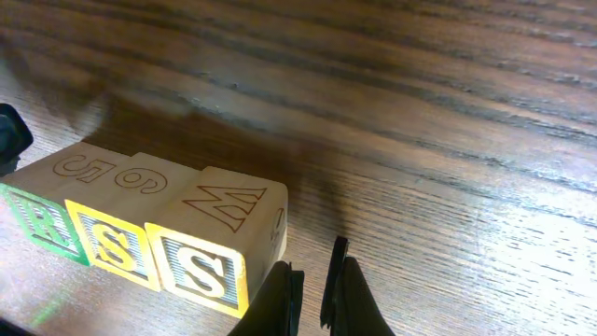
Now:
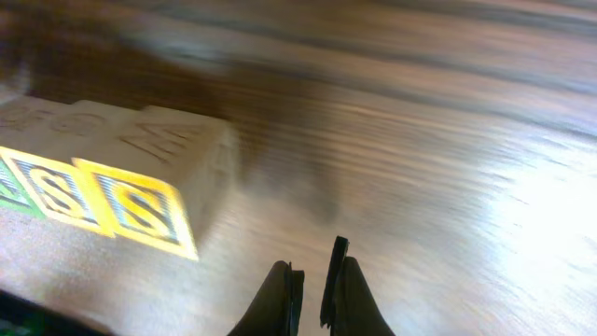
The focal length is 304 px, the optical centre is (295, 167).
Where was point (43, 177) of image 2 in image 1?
[104, 232]
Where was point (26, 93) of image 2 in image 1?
[85, 140]
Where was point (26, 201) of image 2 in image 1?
[76, 248]
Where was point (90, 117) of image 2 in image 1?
[150, 173]
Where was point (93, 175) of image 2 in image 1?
[161, 238]
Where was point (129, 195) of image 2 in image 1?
[194, 259]
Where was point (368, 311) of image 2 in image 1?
on the gripper
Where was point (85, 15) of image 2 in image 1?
[162, 83]
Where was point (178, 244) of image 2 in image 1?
[235, 306]
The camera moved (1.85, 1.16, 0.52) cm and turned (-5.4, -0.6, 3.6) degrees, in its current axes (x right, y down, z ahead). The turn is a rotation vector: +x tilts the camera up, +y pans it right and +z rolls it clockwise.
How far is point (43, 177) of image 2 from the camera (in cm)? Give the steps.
In image 1: (104, 232)
Lens distortion: small
Without the rotation = (104, 232) rotated by (5.4, 0.6, -3.6) degrees = (115, 214)
Disparity in x = 115 − 43 = 72 px
Pixels from centre = 115 − 295 = -180 px
Depth = (focal length × move right − pixels from centre × move ahead) ÷ disparity = (304 × 1.85 − (-180) × 0.52) ÷ 72 = (562.4 − (-93.6)) ÷ 72 = 656 ÷ 72 = 9.1 cm
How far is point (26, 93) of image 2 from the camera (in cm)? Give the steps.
In image 1: (85, 140)
Lens distortion: small
Without the rotation = (85, 140) rotated by (5.4, 0.6, -3.6) degrees = (85, 124)
Disparity in x = 85 − 26 = 59 px
Pixels from centre = 85 − 295 = -210 px
Depth = (focal length × move right − pixels from centre × move ahead) ÷ disparity = (304 × 1.85 − (-210) × 0.52) ÷ 59 = (562.4 − (-109.2)) ÷ 59 = 671.6 ÷ 59 = 11.4 cm
